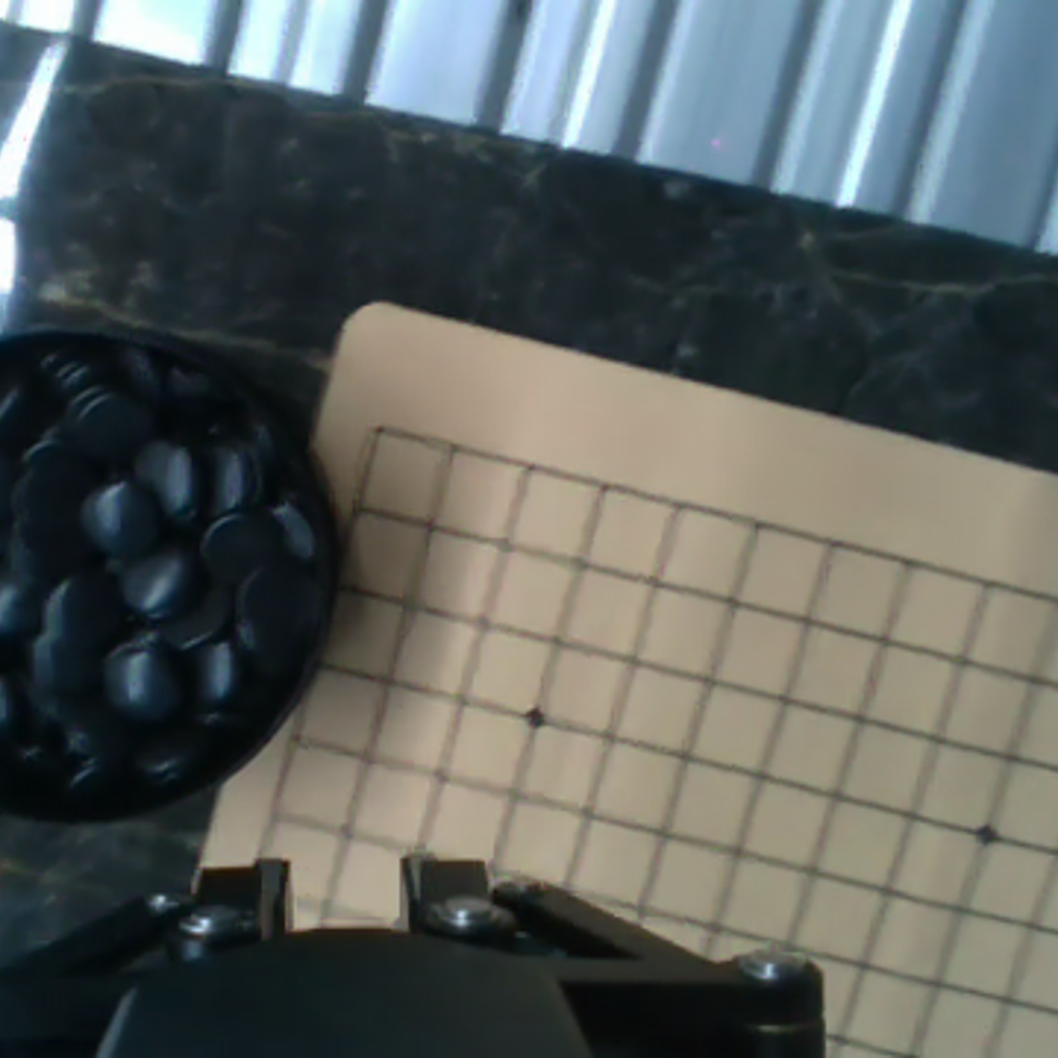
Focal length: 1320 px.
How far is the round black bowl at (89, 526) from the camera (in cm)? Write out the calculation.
Physical size ≈ 12.7 cm
Endpoints: (41, 819), (121, 338)
Apparent size = √((121 - 41)² + (819 - 338)²) = 488 px
Depth = focal length · physical size / apparent size = 1320 · 12.7 / 488 = 34.4 cm
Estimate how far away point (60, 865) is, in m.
0.401
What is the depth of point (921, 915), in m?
0.395
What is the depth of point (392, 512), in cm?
38.7
